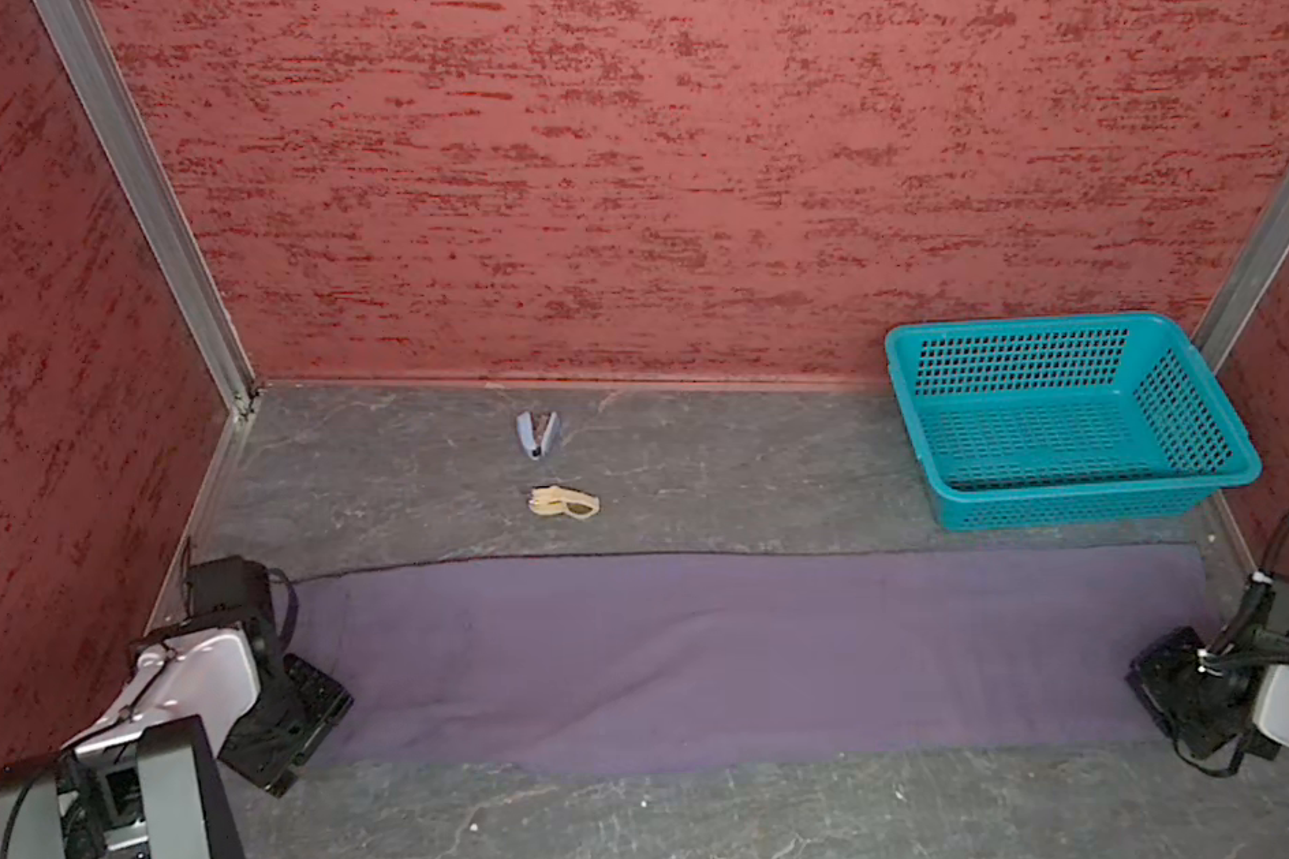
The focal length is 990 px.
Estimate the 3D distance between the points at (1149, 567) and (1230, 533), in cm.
18.0
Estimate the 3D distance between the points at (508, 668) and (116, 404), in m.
0.485
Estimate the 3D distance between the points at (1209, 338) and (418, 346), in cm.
95.8
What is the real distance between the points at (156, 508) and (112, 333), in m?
0.204
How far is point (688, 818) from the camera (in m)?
0.894
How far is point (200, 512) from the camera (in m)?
1.180
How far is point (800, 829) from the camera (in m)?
0.892
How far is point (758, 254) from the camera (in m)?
1.112
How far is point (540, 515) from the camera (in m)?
1.108
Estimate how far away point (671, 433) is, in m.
1.202
